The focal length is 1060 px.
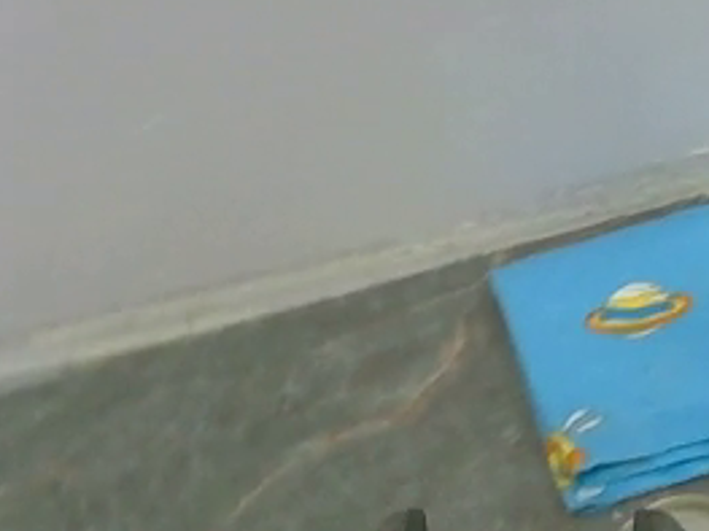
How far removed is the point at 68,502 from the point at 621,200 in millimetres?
371

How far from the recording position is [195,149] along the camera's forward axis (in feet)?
2.067

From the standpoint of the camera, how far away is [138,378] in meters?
0.678

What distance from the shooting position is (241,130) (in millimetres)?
623

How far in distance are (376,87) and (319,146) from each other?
0.050 m

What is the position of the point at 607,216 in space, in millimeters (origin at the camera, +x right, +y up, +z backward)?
(158, 31, -649)

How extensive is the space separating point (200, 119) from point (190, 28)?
0.178ft

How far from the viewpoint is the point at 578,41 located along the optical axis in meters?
0.594

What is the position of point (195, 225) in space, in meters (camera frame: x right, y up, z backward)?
(-0.092, 0.022, -0.663)

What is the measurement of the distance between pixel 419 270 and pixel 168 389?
169 mm

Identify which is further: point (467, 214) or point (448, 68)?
point (467, 214)

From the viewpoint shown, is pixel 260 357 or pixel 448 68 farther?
pixel 260 357

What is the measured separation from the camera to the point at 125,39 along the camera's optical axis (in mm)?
588

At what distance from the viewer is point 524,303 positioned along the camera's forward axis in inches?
23.72

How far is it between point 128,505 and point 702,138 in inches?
15.75

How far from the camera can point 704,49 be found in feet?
1.962

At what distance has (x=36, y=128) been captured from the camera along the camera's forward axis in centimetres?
61.8

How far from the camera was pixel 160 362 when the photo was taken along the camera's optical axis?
2.240 ft

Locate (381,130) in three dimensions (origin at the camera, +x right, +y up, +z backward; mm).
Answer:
(18, 76, -626)

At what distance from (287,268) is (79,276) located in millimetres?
124
